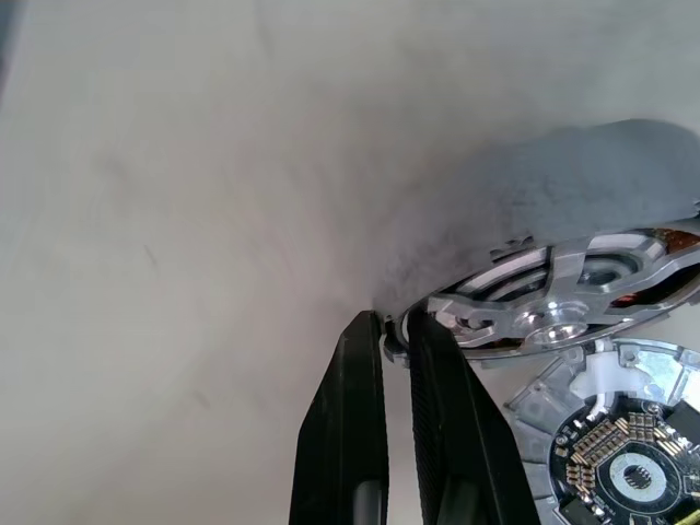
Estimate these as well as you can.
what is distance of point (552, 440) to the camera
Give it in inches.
It's about 4.9 inches away.
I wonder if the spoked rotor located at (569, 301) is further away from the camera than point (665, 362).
no
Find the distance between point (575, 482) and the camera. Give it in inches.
I'd estimate 4.8 inches.
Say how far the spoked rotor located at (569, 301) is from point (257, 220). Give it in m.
Roughly 0.087 metres.
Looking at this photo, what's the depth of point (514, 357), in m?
Somewhere near 0.118 metres.
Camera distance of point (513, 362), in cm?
12.2 centimetres from the camera.
